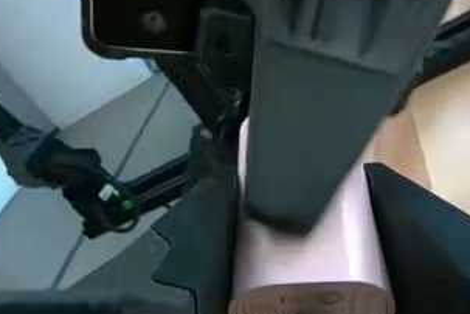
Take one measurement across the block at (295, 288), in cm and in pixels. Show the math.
True size ≈ 2.5 cm
Endpoints: (231, 303), (385, 268)
Size in pixels = √((385 − 231)² + (303 − 268)²) = 158 px
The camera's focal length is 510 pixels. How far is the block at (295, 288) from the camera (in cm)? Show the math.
Depth = focal length × true size / size in pixels = 510 × 2.5 / 158 = 8.1 cm
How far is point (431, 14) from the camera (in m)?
0.100
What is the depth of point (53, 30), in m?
4.120
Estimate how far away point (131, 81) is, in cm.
440.2
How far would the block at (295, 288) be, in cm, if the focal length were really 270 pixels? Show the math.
Depth = focal length × true size / size in pixels = 270 × 2.5 / 158 = 4.3 cm
